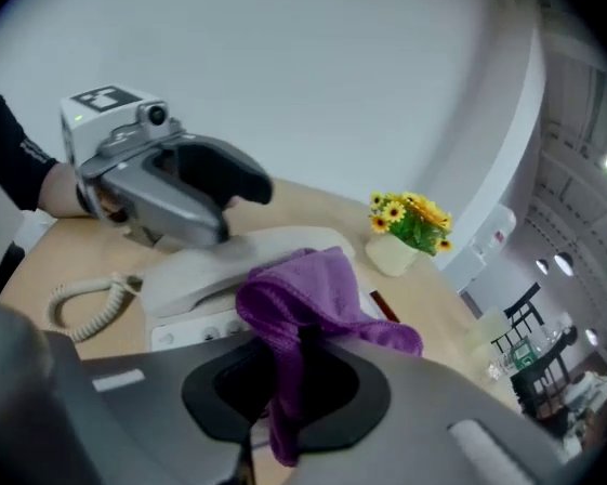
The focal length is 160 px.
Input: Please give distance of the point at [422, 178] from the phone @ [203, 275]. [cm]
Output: Around 108.7 cm.
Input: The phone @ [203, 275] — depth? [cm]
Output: 10.4 cm from the camera.
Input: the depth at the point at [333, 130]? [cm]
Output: 54.0 cm or so.
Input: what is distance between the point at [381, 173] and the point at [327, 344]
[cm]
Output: About 81.7 cm apart.
